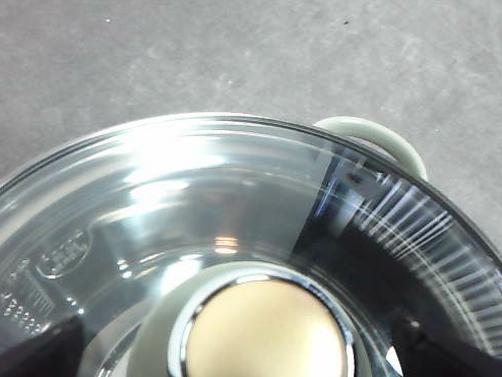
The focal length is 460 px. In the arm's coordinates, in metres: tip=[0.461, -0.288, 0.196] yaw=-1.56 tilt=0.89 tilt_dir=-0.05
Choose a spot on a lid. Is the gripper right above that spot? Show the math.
Lid: pixel (103, 227)
Going straight down, the gripper lands at: (237, 328)
Offset right in the image ≈ -0.055 m
Offset up in the image ≈ 0.062 m
Image right, in the arm's axes = (cos(yaw), sin(yaw)) = (cos(-1.56), sin(-1.56)) = (0.011, -1.000)
Image up, in the arm's axes = (-sin(yaw), cos(yaw)) = (1.000, 0.011)
Move = offset right * image right + offset up * image up = -0.055 * (0.011, -1.000) + 0.062 * (1.000, 0.011) = (0.061, 0.056) m
New position = tip + move = (0.461, -0.288) + (0.061, 0.056) = (0.522, -0.232) m
Length of the move = sqrt(0.061^2 + 0.056^2) = 0.083 m
Lined up (within 0.02 m)? 0.083 >= 0.02, so no
